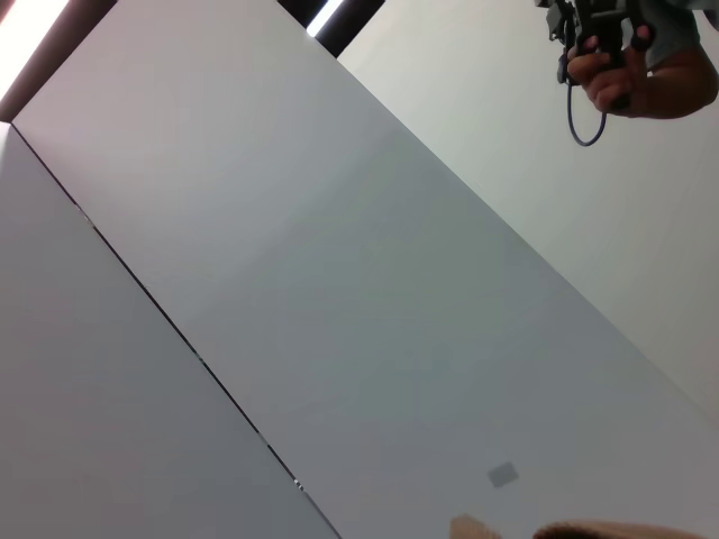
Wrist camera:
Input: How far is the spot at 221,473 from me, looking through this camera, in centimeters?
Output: ~74.5 cm
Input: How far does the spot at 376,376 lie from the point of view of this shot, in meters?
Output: ~0.821 m
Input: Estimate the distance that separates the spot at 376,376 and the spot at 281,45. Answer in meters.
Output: ~0.460 m
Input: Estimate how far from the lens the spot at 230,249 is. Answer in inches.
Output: ~35.1 in
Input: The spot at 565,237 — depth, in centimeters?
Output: ~164.2 cm
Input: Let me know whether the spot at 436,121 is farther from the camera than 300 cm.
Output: no
